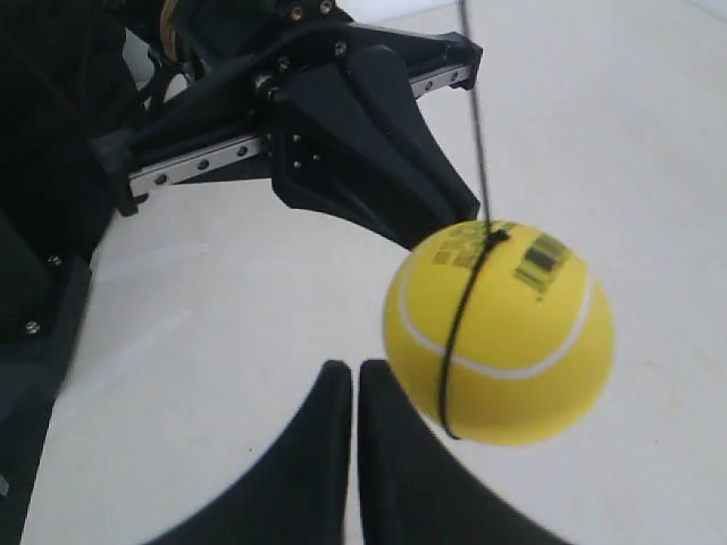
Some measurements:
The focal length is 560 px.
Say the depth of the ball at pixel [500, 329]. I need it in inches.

Approximately 4.9 inches.

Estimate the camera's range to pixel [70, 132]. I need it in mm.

Approximately 468 millimeters.

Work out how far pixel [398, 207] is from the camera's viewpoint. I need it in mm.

Approximately 184 millimeters.

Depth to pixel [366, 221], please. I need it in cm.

Approximately 19.9 centimeters.

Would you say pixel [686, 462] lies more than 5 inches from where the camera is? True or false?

True.

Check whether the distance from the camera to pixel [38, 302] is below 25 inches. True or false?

True.

